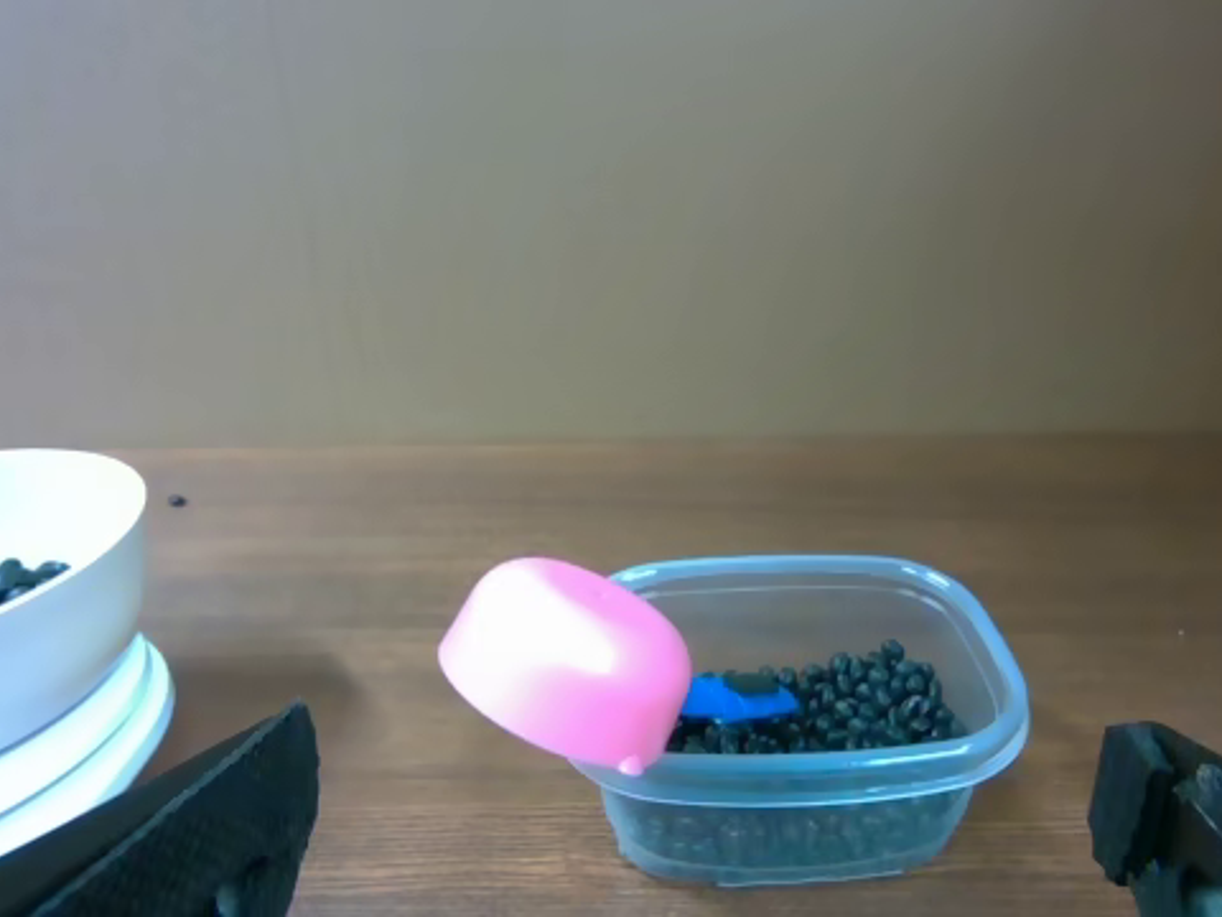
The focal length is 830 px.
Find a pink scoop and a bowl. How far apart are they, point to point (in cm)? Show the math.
Pink scoop: at (561, 650), depth ≈ 21.8 cm
Bowl: at (34, 505), depth ≈ 36.8 cm
Gap in the image plane ≈ 26.9 cm
Depth gap = 36.8 - 21.8 = 15.0 cm
Total distance = √(gap in the image plane² + depth gap²) = √(26.9² + 15.0²) = 30.8 cm
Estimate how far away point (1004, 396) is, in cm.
64.4
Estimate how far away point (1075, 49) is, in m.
0.540
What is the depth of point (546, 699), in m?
0.216
